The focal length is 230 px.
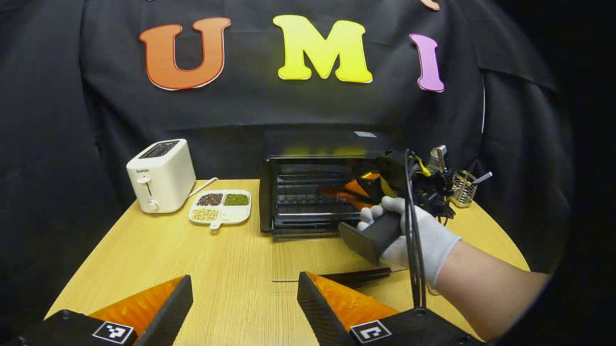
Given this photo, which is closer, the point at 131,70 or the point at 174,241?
the point at 174,241

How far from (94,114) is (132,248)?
1.875 feet

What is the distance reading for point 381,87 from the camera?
0.754 meters

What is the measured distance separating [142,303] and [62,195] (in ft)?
2.438

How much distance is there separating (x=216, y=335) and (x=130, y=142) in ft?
2.451

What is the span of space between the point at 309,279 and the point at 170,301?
87 millimetres

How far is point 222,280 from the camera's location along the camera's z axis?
0.330 m

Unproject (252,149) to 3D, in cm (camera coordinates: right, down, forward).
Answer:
(-18.4, -9.1, 73.2)

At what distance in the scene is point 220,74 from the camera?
621mm

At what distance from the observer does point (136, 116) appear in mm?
569

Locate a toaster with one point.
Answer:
[160, 174]

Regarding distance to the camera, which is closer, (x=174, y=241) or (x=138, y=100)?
(x=174, y=241)

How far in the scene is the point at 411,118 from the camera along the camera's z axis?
826 millimetres

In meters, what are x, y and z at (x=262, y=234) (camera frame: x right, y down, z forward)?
(-0.094, 0.152, 0.464)

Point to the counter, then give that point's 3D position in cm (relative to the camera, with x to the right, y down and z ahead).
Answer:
[235, 278], at (-11.7, 21.2, 34.1)

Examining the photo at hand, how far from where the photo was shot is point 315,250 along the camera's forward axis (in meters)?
0.434

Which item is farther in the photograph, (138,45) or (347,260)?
(138,45)

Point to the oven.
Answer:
(324, 197)

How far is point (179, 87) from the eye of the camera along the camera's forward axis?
59.3cm

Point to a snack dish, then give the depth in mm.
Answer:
(221, 207), 515 mm

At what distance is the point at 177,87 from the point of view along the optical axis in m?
0.590
